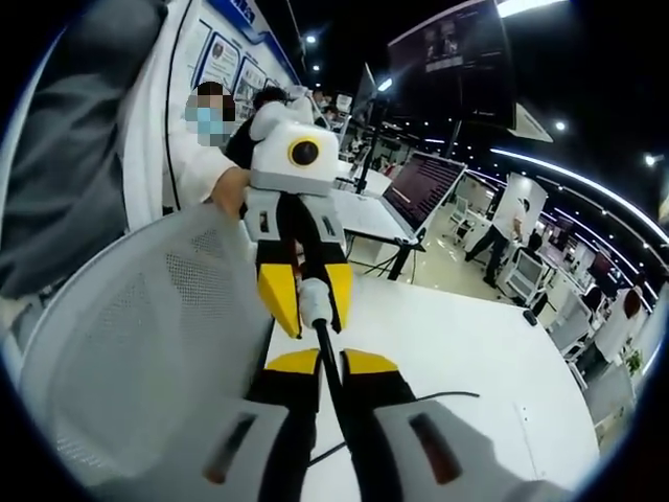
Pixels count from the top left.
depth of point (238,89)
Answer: It's about 192 cm away.
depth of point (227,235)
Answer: It's about 28 cm away.
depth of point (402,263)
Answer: It's about 75 cm away.
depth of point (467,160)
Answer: It's about 472 cm away.
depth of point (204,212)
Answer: It's about 23 cm away.
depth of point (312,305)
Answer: It's about 13 cm away.
